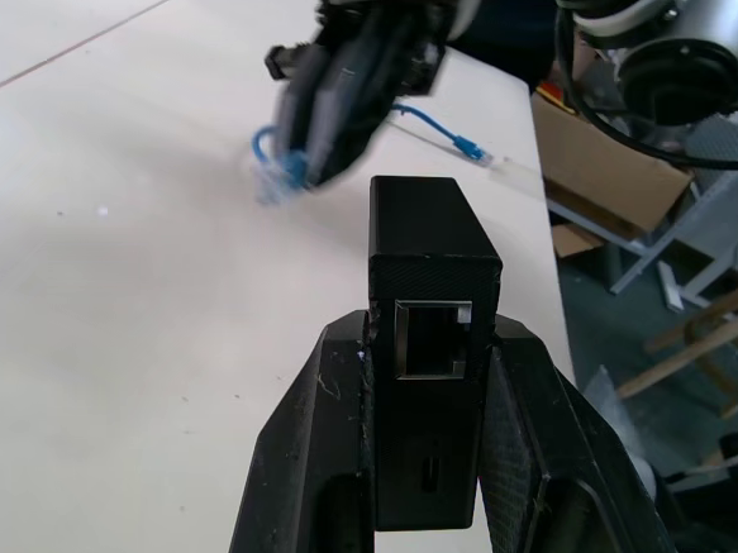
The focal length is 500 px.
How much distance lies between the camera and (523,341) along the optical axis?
0.079 m

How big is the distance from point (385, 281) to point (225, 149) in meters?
0.282

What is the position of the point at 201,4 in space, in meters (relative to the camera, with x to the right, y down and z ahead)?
(-0.157, -0.256, 0.468)

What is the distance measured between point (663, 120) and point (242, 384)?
10.21 inches

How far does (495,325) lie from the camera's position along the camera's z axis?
0.080m

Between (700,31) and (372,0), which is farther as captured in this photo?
(700,31)

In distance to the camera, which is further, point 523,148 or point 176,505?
point 523,148

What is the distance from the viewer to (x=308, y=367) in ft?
0.246

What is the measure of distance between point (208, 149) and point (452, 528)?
29.2 centimetres

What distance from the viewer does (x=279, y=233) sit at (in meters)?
0.292

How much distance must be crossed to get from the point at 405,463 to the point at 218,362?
159mm

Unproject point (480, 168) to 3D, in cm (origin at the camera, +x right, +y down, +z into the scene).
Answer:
(9.6, -9.3, 43.1)

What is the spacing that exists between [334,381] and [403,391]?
0.016m

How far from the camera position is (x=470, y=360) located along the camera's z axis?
8.1cm

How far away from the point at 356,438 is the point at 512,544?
1.07 inches

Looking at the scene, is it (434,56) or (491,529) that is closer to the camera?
(491,529)

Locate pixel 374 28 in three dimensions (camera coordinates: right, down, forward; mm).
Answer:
(2, -82, 164)

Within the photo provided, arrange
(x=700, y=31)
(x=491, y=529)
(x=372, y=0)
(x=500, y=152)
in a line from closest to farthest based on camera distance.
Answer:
(x=491, y=529)
(x=372, y=0)
(x=700, y=31)
(x=500, y=152)

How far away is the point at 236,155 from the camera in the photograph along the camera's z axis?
1.081 ft

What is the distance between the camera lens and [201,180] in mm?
304

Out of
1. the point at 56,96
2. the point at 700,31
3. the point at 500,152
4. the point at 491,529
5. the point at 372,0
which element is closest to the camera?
the point at 491,529

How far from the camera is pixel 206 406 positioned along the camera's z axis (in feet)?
0.687

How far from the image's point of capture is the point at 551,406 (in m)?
0.066
